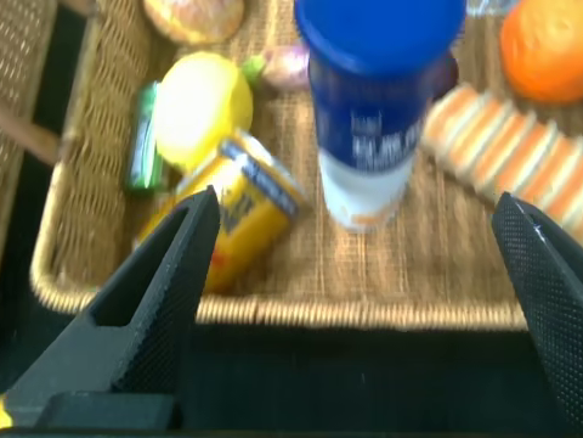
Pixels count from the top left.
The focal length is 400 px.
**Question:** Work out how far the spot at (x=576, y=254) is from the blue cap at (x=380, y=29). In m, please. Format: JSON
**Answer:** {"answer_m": 0.079}

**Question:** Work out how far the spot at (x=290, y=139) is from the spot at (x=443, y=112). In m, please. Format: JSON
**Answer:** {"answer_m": 0.113}

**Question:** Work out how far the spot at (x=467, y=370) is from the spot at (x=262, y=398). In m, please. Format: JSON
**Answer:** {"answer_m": 0.130}

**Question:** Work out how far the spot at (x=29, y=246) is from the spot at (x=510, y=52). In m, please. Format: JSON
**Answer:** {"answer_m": 0.374}

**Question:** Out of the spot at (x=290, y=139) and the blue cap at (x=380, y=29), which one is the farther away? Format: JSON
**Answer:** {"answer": "spot at (x=290, y=139)"}

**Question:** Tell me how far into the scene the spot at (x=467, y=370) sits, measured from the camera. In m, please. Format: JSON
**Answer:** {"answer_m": 0.235}

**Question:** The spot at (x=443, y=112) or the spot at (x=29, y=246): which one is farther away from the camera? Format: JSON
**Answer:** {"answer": "spot at (x=29, y=246)"}

